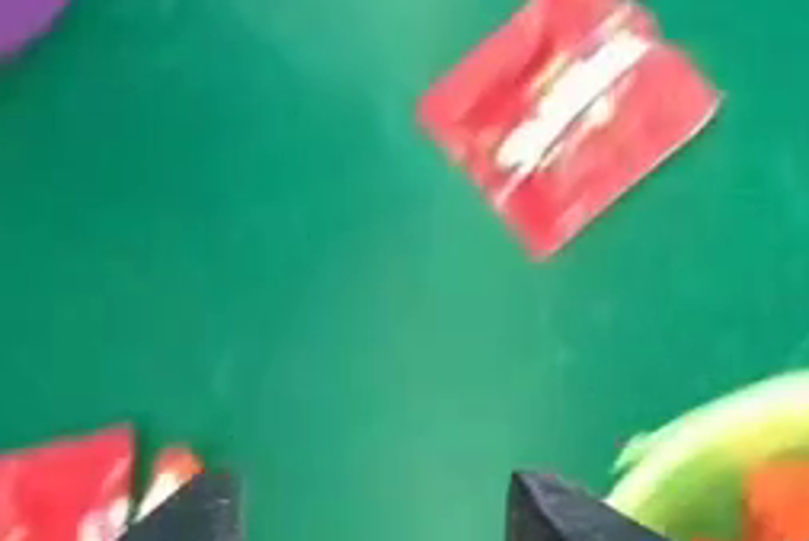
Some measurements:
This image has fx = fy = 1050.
Does the red packet at x=573, y=100 measure wider than 3.4 centimetres across? Yes or no?
yes
How far away does the red packet at x=573, y=100 sit from the point where this was shot in cm? Just the number.
35.9
